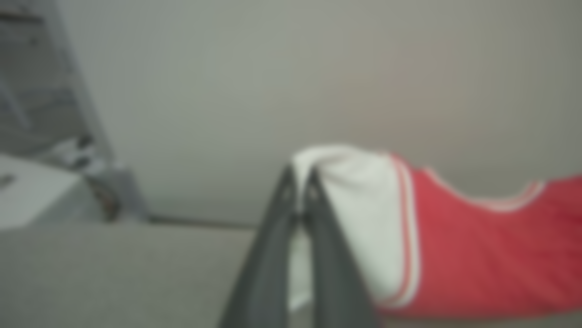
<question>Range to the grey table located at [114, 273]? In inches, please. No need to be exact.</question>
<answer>About 7 in</answer>
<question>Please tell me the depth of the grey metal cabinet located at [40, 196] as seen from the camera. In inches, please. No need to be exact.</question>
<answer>About 17 in</answer>
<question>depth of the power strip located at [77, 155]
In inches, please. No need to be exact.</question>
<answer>About 28 in</answer>
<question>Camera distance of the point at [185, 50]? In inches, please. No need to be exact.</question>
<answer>About 11 in</answer>
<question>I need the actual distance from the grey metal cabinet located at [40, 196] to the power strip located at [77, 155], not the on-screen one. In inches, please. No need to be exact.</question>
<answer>About 14 in</answer>
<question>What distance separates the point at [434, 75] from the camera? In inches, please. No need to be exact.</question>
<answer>About 12 in</answer>
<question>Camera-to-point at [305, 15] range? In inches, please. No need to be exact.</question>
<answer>About 10 in</answer>
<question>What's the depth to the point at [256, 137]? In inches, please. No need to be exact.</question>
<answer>About 14 in</answer>
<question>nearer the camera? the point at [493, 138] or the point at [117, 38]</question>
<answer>The point at [117, 38]</answer>
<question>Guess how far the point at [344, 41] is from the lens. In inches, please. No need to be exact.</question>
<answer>About 11 in</answer>
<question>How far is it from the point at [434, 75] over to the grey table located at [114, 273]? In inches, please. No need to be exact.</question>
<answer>About 17 in</answer>
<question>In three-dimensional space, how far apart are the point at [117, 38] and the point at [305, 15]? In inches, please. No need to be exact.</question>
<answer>About 10 in</answer>
